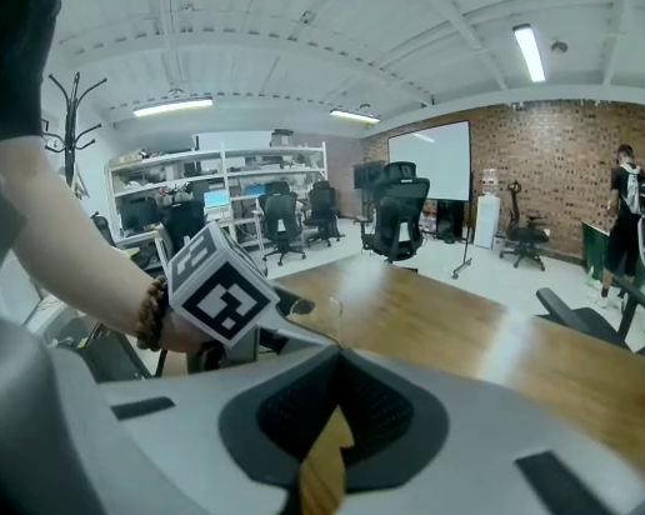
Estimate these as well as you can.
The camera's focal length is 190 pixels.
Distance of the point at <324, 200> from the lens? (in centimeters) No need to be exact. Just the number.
342

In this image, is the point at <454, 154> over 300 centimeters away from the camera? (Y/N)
N

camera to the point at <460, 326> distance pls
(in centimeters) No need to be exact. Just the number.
28

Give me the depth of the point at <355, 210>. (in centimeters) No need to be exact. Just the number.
522

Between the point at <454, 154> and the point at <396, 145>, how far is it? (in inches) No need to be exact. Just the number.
34

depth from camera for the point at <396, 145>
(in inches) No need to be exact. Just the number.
89

